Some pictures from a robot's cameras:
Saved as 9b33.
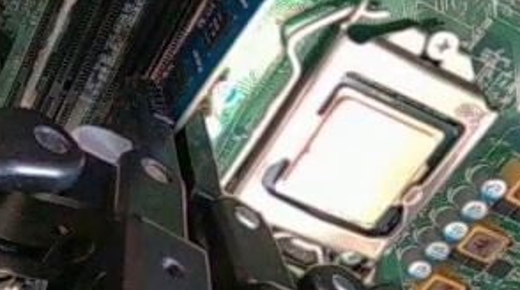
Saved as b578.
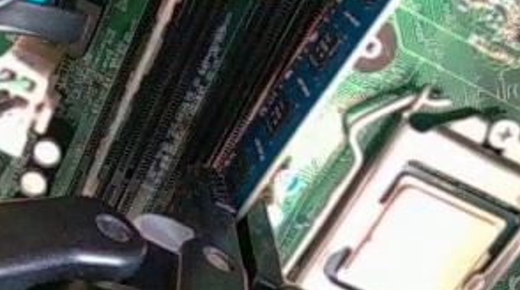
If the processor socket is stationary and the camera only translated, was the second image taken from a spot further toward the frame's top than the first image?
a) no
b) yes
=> b
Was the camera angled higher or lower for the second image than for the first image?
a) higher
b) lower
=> a
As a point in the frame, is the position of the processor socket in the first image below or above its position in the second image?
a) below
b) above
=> b
